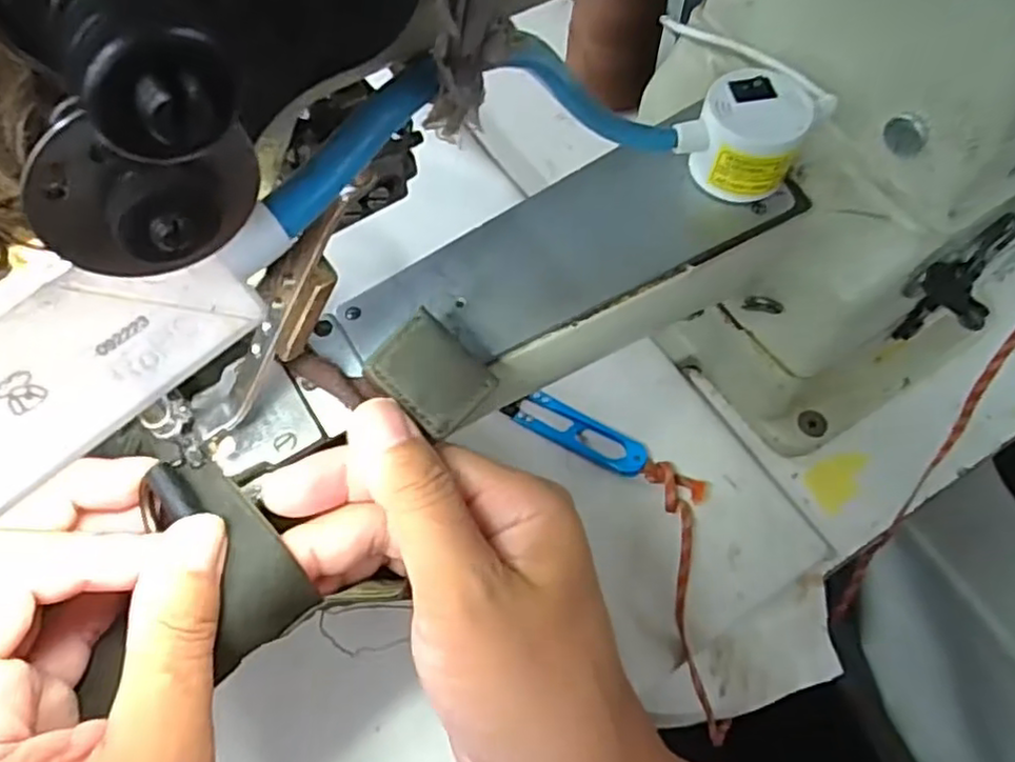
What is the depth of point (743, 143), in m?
0.238
